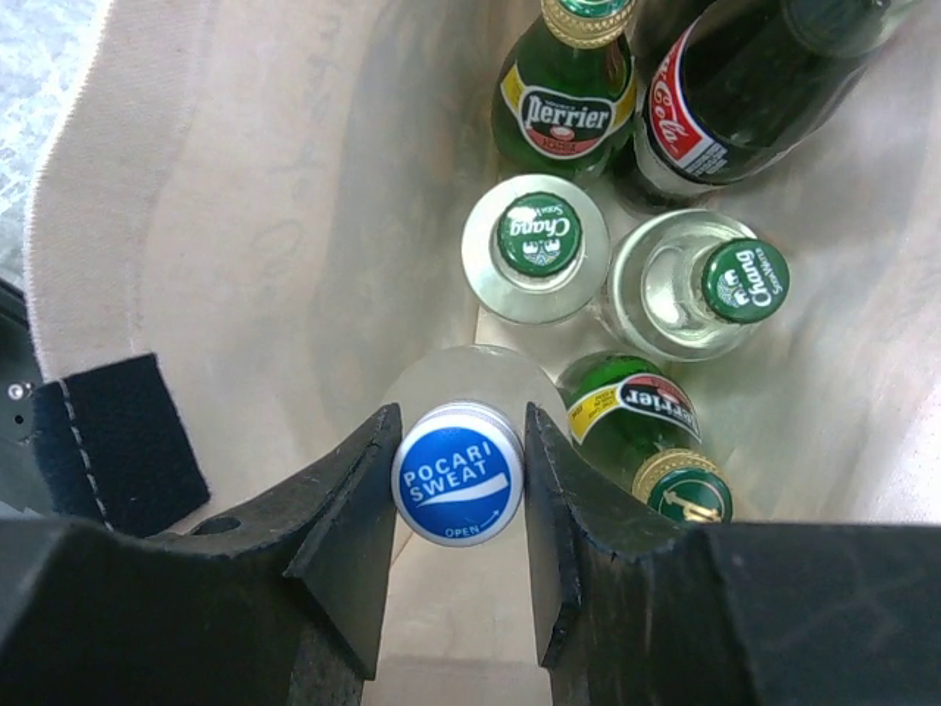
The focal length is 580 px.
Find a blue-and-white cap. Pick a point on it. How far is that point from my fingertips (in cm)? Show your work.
Where the fingertips would meet: pixel (460, 421), depth ≈ 14.9 cm
Blue-and-white cap: pixel (459, 459), depth ≈ 12.6 cm
Forward = object depth - fingertip depth = 12.6 - 14.9 = -2.3 cm
Right of the fingertips ≈ 0.1 cm
Down from the fingertips ≈ 0.5 cm
Total distance = √(forward² + right² + down²) = √((-2.3)² + 0.1² + 0.5²) = 2.4 cm
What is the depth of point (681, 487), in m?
0.168
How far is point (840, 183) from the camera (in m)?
0.232
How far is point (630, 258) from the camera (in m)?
0.238
